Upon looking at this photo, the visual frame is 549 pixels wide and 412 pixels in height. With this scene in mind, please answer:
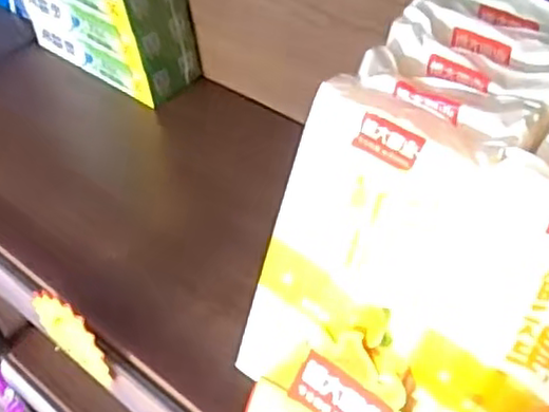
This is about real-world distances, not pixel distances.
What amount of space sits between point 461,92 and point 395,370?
0.601 ft

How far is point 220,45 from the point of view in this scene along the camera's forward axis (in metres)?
0.76

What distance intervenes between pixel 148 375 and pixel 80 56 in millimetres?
424

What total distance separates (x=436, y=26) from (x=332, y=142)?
0.376ft

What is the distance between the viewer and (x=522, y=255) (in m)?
0.39

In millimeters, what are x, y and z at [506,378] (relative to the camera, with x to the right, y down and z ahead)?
(138, 103, 411)

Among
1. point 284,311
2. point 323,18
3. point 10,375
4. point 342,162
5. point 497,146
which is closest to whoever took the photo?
point 497,146

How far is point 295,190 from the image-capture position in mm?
479

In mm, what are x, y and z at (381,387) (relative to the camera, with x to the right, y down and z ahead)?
(70, 118, 454)

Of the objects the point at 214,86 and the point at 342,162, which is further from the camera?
the point at 214,86

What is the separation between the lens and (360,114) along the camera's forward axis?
0.44 m

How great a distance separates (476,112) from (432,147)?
0.124ft

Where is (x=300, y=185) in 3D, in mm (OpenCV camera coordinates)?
(18, -14, 475)

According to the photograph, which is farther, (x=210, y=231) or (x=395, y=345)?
(x=210, y=231)

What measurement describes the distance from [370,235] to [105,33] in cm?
43.8

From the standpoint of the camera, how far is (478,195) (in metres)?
0.40

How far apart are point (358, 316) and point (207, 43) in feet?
1.40

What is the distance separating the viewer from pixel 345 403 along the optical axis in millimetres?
468

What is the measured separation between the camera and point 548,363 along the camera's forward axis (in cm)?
39.2

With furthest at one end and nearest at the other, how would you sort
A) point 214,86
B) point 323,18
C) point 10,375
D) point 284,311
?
1. point 10,375
2. point 214,86
3. point 323,18
4. point 284,311

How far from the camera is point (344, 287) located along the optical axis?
1.520ft

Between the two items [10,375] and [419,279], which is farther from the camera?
[10,375]

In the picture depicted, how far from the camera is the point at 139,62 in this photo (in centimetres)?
74.2
